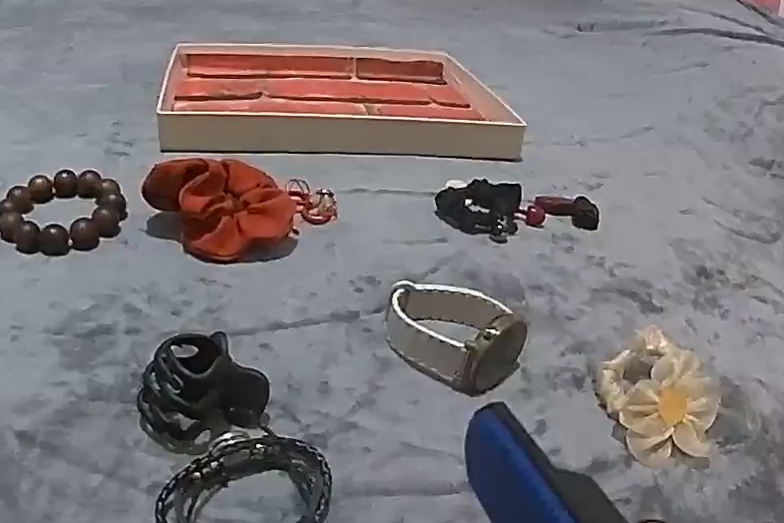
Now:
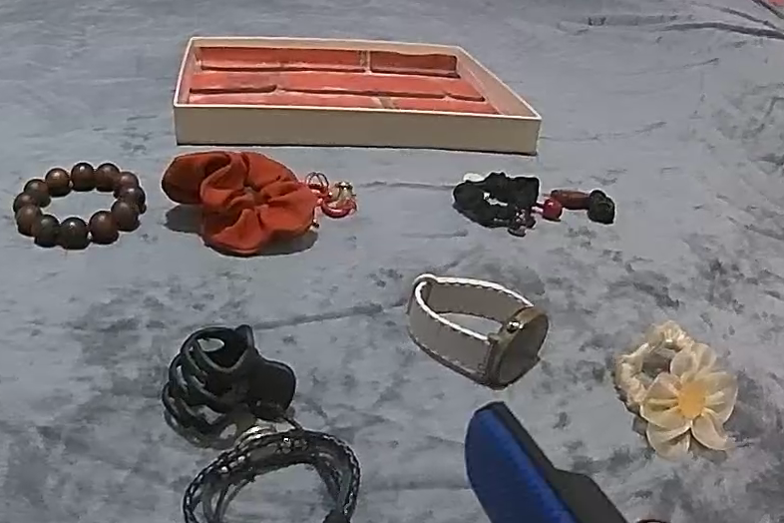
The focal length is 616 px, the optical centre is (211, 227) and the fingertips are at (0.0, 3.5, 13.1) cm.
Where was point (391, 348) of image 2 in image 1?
[367, 355]
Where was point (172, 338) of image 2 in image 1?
[148, 344]
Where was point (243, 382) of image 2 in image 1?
[217, 389]
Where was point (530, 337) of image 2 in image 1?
[508, 344]
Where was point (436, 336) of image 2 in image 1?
[413, 343]
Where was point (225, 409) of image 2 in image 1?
[199, 415]
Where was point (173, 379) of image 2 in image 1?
[147, 385]
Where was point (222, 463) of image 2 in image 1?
[194, 468]
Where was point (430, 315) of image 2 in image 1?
[407, 323]
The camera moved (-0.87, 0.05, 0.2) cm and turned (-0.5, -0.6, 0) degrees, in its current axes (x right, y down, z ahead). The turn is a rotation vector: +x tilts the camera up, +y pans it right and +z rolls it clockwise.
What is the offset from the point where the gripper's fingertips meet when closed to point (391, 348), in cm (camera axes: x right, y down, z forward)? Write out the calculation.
Match in image 1: (367, 355)
Lens distortion: too large to triangulate
Estimated depth ≈ 30.8 cm
Right of the camera ≈ 9.4 cm
Down from the camera ≈ 6.3 cm
From the fingertips = (right, down, depth) - fingertips = (9.4, 6.3, 30.8) - (0.0, 3.5, 13.1) = (9.4, 2.8, 17.7) cm
Is that point where the fingertips would close? no
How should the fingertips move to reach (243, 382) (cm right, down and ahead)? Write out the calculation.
Match in image 1: (217, 389)
Lens distortion: small
Corrected for the turn = (217, 389) rotated by (0.5, 0.6, 0) degrees = (223, 383)
Shift in x = 223 - 243 = -20 px
Pixels from centre = 223 - 211 = 12 px
Depth = (focal length · move right - pixels from centre · move ahead) / shift = (616 · (-0.87) - 12 · 0.2) / (-20) = (-535.92 - 2.4) / (-20) = -538.32 / (-20) = 26.9 cm
Right of the camera ≈ 1.5 cm
Down from the camera ≈ 6.9 cm
From the fingertips = (right, down, depth) - fingertips = (1.5, 6.9, 26.9) - (0.0, 3.5, 13.1) = (1.5, 3.4, 13.8) cm
Is that point where the fingertips would close? no
